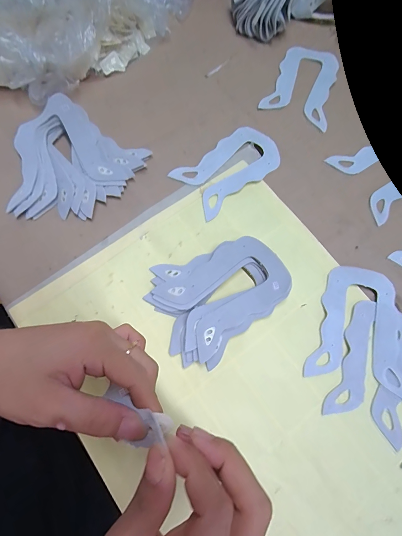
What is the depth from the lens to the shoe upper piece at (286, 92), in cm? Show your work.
Edges: (332, 54), (308, 121)
Physical span parallel to the image plane ≈ 9.7 cm
Span in pixels = √((332 - 308)² + (121 - 54)²) = 71 px
Focal length ≈ 280 px
Distance from the camera = focal length · physical span / span in pixels = 280 · 9.7 / 71 = 38.3 cm
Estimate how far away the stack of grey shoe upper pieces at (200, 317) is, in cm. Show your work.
Edges: (171, 335), (291, 279)
Physical span parallel to the image plane ≈ 13.9 cm
Span in pixels = √((291 - 171)² + (335 - 279)²) = 132 px
Distance from the camera = focal length · physical span / span in pixels = 280 · 13.9 / 132 = 29.5 cm
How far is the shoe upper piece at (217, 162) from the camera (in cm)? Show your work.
Edges: (202, 201), (274, 142)
Physical span parallel to the image plane ≈ 11.4 cm
Span in pixels = √((274 - 202)² + (201 - 142)²) = 93 px
Distance from the camera = focal length · physical span / span in pixels = 280 · 11.4 / 93 = 34.3 cm
